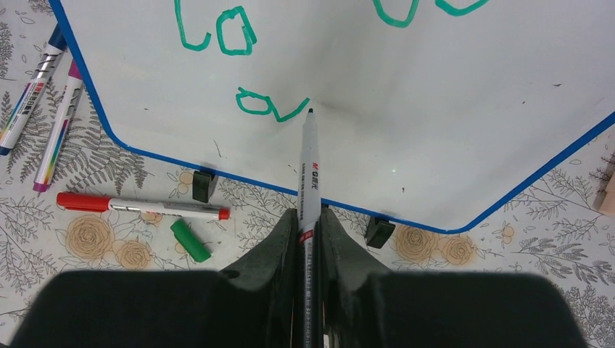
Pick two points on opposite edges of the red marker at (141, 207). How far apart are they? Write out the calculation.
Real size: about 14.3 cm
Edge pixels: (56, 200), (229, 216)
Apparent size = sqrt((229 - 56)^2 + (216 - 200)^2) = 174 px
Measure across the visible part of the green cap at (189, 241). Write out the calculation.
Real size: about 4.1 cm
Edge pixels: (174, 222), (204, 260)
Apparent size = sqrt((204 - 174)^2 + (260 - 222)^2) = 48 px
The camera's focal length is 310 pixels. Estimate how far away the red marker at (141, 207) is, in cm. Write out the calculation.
Distance = focal length * real size / apparent size = 310 * 14.3 / 174 = 25.5 cm
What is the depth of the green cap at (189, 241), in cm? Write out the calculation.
Distance = focal length * real size / apparent size = 310 * 4.1 / 48 = 26.5 cm
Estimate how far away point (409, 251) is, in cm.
28.8
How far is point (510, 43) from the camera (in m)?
0.15
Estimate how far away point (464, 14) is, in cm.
14.3
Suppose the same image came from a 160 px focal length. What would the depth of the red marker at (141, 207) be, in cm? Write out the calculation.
Distance = focal length * real size / apparent size = 160 * 14.3 / 174 = 13.1 cm
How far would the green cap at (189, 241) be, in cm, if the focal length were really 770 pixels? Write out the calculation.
Distance = focal length * real size / apparent size = 770 * 4.1 / 48 = 65.8 cm
